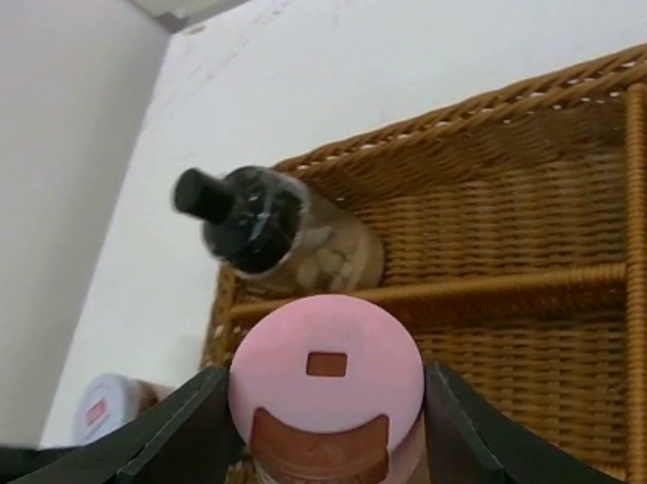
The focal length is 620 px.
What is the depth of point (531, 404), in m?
0.317
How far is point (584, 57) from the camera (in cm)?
36.7
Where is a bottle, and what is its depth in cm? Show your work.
Position in the image: (280, 235)
Edge pixels: (247, 278), (307, 187)
Size in pixels = sqrt((307 - 247)^2 + (278 - 187)^2) = 109 px
Physical size ≈ 6.1 cm
Distance from the camera = focal length * physical size / size in pixels = 620 * 6.1 / 109 = 34.7 cm
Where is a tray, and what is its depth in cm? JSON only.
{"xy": [627, 268], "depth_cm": 25.2}
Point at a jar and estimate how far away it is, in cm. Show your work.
Position in the image: (112, 401)
Edge pixels: (73, 423), (142, 381)
Size in pixels = sqrt((142 - 73)^2 + (423 - 381)^2) = 81 px
Physical size ≈ 5.8 cm
Distance from the camera = focal length * physical size / size in pixels = 620 * 5.8 / 81 = 44.4 cm
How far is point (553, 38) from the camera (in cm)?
38.5
